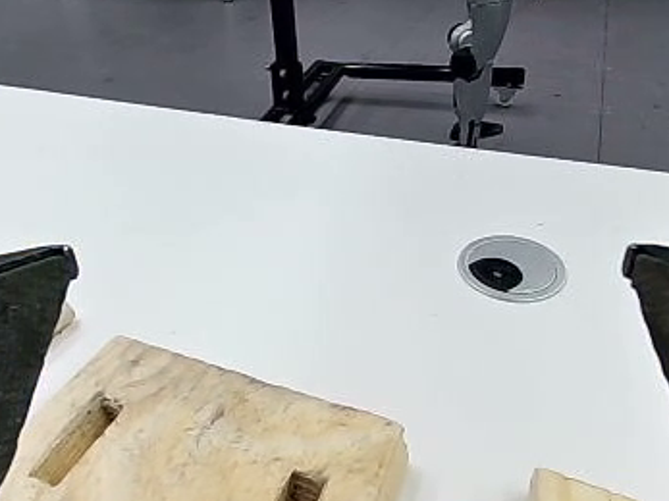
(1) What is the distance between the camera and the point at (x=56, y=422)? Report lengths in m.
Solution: 0.235 meters
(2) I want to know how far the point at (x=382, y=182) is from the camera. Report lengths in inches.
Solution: 16.1 inches
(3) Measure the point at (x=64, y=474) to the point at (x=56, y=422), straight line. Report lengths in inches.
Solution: 0.8 inches
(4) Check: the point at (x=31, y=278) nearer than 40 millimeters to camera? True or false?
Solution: false
